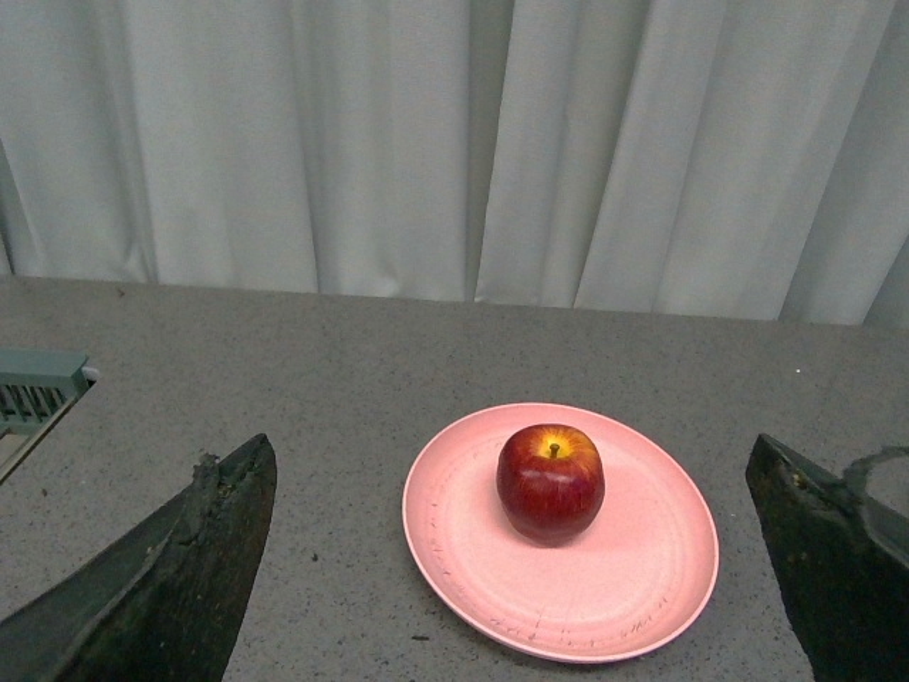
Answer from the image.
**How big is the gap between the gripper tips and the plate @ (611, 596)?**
About 0.333 m.

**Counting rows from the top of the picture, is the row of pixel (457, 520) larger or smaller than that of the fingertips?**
Larger.

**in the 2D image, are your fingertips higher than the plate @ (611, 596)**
Yes.

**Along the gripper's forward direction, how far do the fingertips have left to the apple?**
About 0.203 m.

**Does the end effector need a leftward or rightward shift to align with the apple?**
Right.

